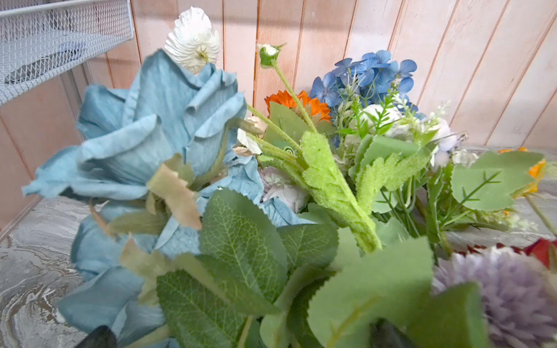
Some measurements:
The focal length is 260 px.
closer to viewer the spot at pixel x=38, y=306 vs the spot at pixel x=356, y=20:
spot at pixel x=38, y=306
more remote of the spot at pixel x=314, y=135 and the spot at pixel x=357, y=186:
spot at pixel x=357, y=186
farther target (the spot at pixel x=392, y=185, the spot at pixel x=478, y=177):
spot at pixel x=478, y=177
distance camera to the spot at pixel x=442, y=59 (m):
0.458
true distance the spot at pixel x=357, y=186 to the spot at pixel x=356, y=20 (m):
0.315
